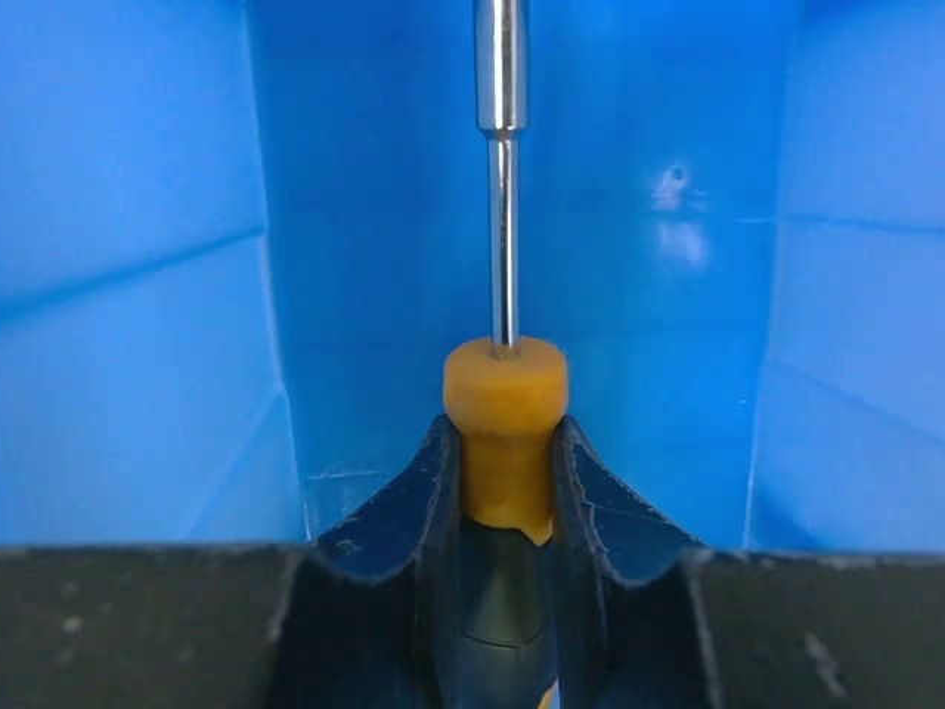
[request] Can you tell me the distance from the gripper's fingers to the screwdriver? Tell me briefly.
[reply] Estimated at 2.9 cm.
